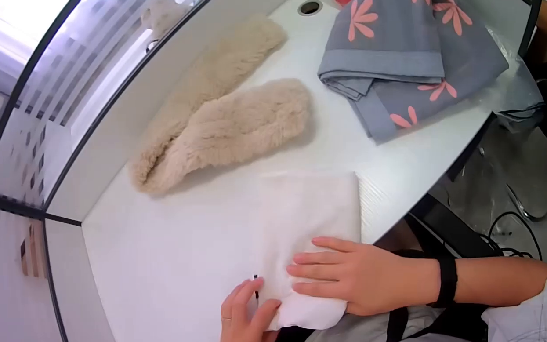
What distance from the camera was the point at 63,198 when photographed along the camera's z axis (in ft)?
2.272

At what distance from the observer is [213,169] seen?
18.22 inches

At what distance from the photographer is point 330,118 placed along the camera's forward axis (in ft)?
1.359

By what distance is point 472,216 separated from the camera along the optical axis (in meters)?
0.845

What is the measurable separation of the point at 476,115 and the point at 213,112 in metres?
0.429

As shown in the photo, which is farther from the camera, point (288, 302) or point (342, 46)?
point (342, 46)

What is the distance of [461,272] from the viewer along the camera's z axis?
24.4 cm

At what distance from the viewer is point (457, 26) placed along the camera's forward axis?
0.303 meters

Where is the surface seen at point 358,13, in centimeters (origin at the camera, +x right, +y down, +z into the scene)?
(14.1, -25.2, 36.8)

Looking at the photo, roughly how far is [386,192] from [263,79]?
0.959 ft

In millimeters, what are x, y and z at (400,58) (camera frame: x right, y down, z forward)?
(194, -170, 352)

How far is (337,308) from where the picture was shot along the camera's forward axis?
0.288 meters

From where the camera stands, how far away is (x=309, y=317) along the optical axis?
0.296 metres

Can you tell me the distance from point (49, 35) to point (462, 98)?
667 mm

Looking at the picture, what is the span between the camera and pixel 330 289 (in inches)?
11.80

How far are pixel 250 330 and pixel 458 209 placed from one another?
3.358 feet

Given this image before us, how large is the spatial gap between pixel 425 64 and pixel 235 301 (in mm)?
437

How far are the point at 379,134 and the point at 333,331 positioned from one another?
32.5 centimetres

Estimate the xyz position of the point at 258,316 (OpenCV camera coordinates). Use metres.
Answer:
(-0.017, 0.193, 0.324)
